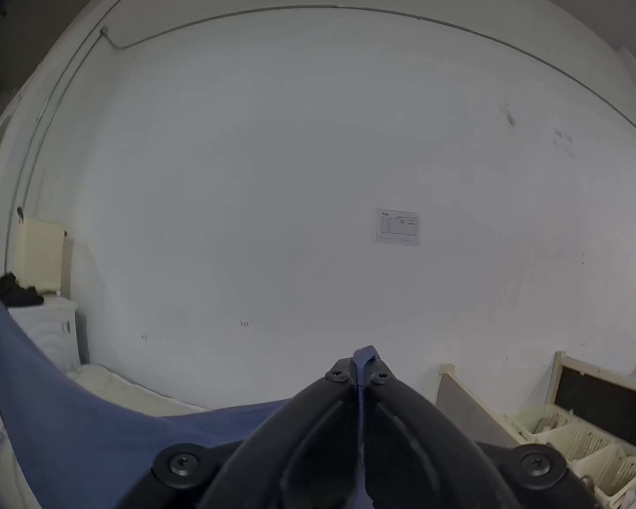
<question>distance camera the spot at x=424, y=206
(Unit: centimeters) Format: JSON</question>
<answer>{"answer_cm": 111.2}</answer>
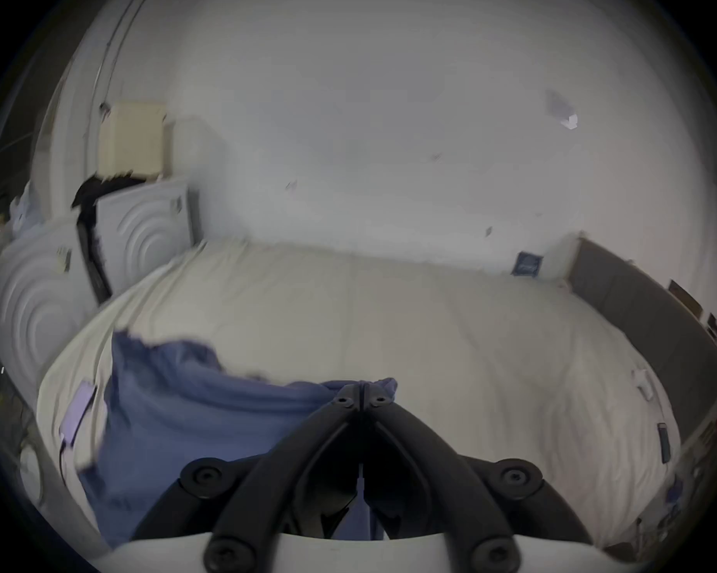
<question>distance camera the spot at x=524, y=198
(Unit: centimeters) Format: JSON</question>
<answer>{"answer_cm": 86.1}</answer>
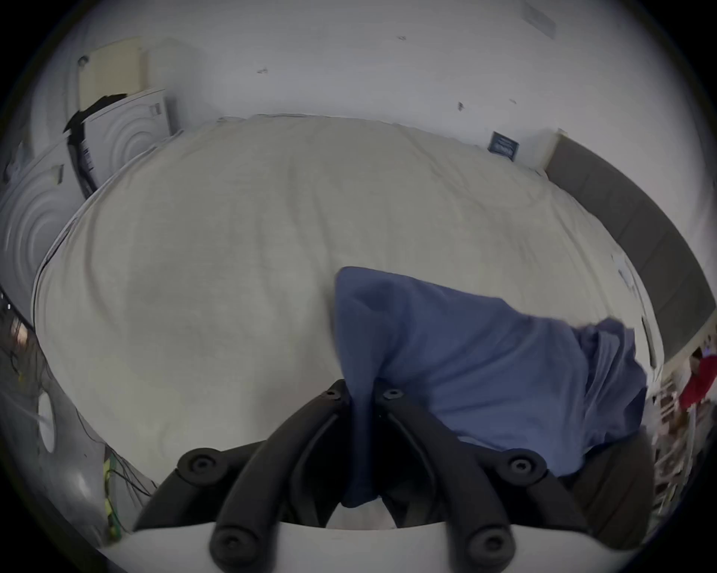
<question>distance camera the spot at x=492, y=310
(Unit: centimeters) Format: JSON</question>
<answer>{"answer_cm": 16.0}</answer>
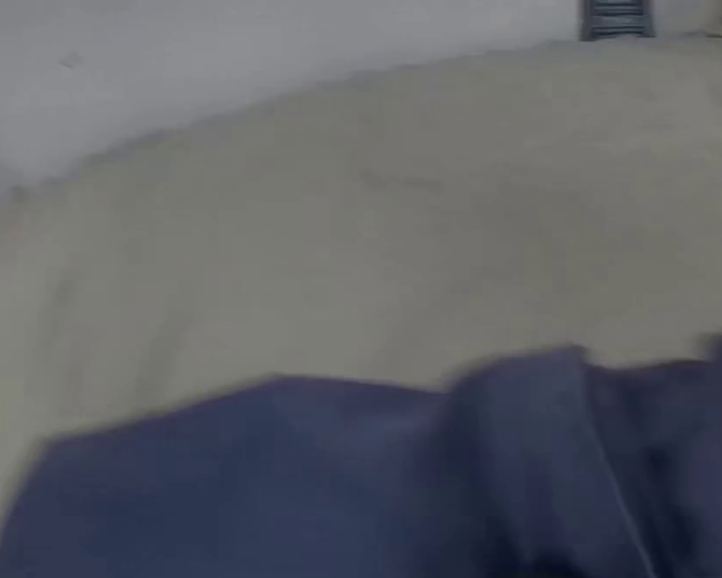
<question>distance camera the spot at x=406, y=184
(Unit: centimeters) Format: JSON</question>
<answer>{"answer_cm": 33.3}</answer>
